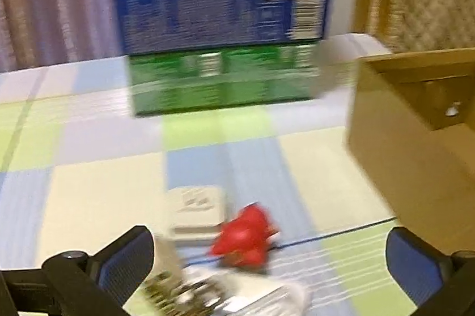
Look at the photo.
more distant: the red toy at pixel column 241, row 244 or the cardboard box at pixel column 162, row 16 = The cardboard box.
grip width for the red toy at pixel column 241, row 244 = 5 centimetres.
